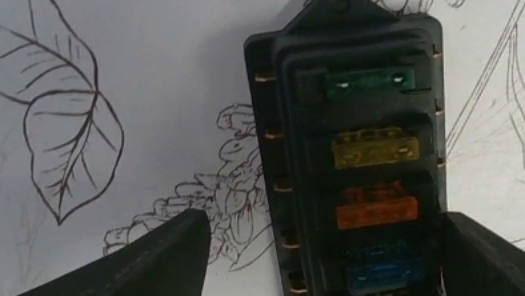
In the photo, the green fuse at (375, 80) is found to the right of the gripper.
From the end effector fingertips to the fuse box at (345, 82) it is two inches.
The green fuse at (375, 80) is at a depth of five inches.
